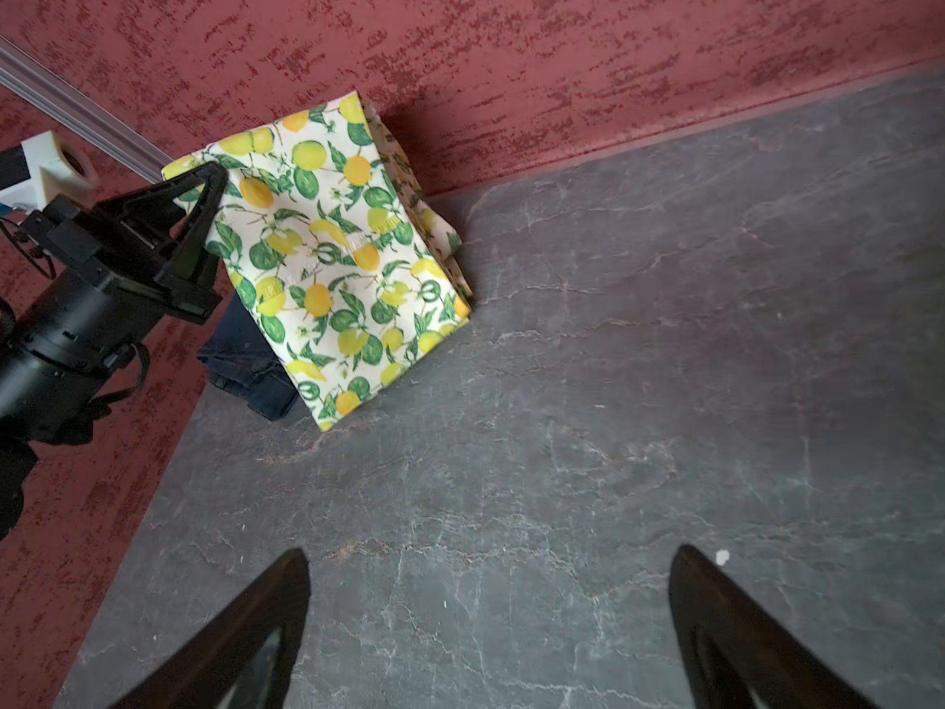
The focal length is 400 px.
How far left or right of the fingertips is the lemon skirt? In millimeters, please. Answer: left by 115
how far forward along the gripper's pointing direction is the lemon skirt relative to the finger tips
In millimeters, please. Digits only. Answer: 254
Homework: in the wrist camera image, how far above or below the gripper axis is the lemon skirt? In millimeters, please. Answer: up by 2
